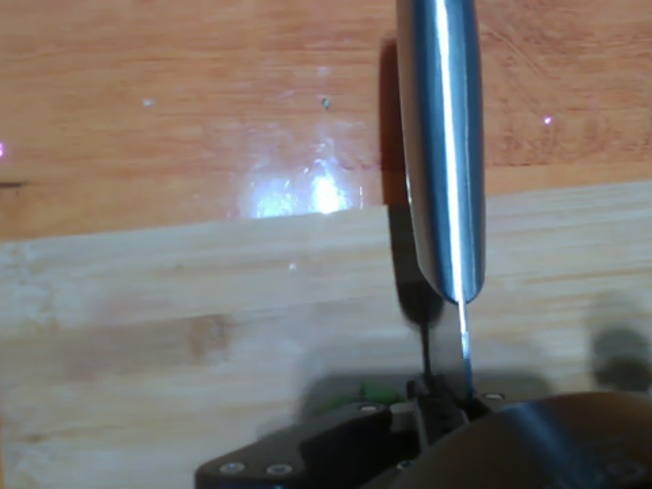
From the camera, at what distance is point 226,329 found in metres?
0.243

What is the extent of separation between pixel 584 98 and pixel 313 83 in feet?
0.391

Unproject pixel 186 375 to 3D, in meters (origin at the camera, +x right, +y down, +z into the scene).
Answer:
(-0.054, 0.051, 0.241)

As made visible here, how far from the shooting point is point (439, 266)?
0.183 meters

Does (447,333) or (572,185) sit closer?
(447,333)

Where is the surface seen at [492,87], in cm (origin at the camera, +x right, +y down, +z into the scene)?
(7.3, -6.9, 26.9)

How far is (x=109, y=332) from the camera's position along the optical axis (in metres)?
0.242

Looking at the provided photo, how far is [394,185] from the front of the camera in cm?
26.4

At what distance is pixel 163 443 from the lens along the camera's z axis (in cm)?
23.8

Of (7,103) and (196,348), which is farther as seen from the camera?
(7,103)

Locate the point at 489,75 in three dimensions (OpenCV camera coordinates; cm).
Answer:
(7.2, -7.4, 26.9)

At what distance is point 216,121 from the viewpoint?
0.876 ft

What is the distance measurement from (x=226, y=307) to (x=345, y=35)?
0.424 feet

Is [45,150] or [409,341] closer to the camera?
[409,341]

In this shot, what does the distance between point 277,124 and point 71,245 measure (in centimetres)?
9.8

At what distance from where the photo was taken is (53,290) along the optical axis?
24.3 cm

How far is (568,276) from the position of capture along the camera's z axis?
0.246m

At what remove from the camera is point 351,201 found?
264 millimetres

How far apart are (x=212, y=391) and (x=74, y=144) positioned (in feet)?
0.398

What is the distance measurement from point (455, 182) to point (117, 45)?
172 mm
